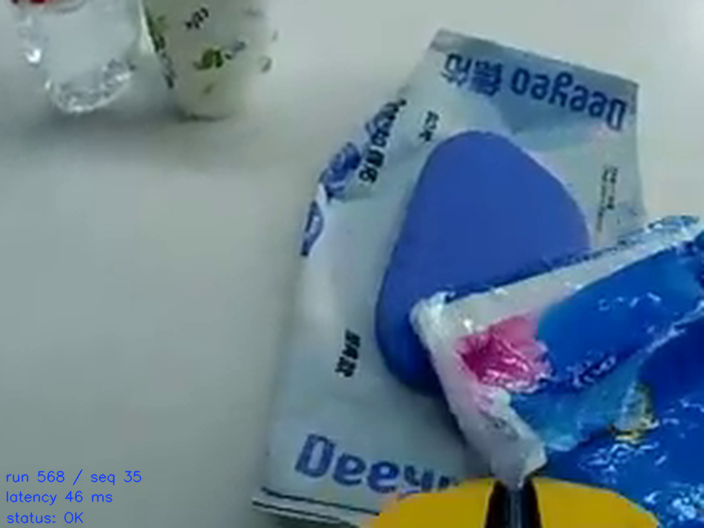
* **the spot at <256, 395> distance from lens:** 7 in
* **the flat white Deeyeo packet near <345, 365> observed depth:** 6 in
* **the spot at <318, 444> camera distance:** 6 in
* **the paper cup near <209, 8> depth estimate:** 7 in
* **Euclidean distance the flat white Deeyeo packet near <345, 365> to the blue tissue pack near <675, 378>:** 4 in
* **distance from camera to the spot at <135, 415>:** 6 in
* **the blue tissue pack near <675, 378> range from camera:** 5 in
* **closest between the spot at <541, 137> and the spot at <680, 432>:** the spot at <680, 432>
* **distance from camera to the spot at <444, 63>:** 9 in
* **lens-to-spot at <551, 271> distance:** 6 in
